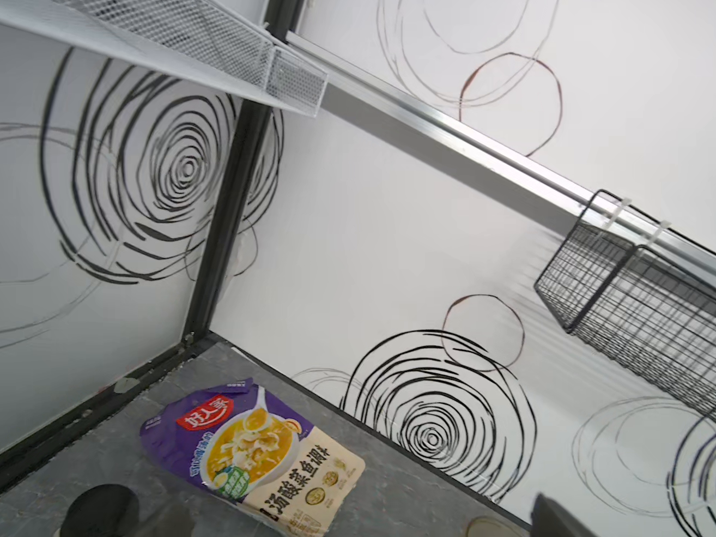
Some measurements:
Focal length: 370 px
end effector lateral offset to the soup packet seen at <228, 439>:
Left by 6.2 inches.
forward gap from the gripper tips along the gripper's pointing direction to the soup packet seen at <228, 439>:
10.1 inches.
